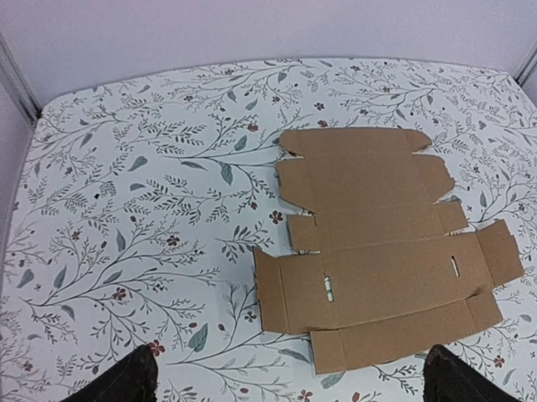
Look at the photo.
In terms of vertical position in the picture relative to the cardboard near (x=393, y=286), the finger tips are further down.
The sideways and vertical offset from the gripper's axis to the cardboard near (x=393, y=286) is 122 mm to the right and 144 mm down.
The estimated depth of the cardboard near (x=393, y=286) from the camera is 349 mm.
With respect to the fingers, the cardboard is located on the right.
